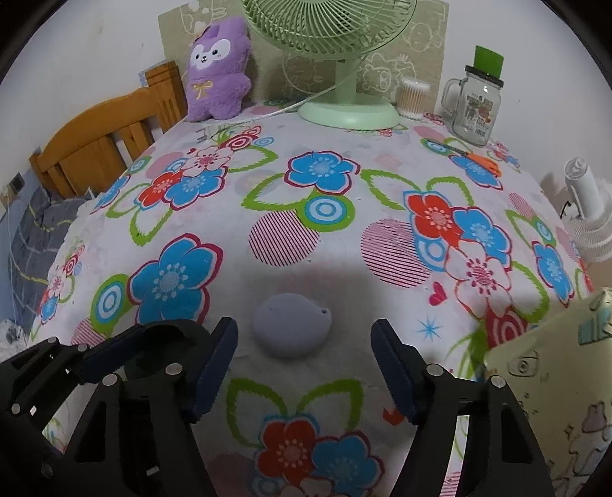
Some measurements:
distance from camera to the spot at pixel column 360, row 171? Looks like 22.6 centimeters.
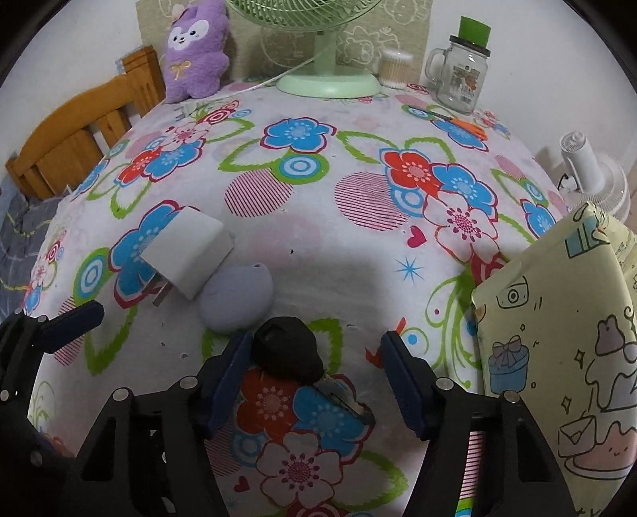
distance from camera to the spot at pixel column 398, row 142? Looks like 22.0 centimeters.
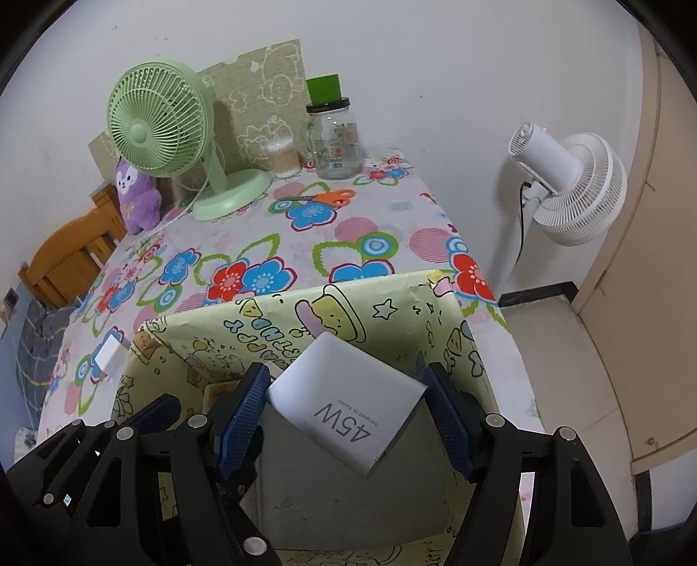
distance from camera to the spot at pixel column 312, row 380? Looks like 10.8 centimeters.
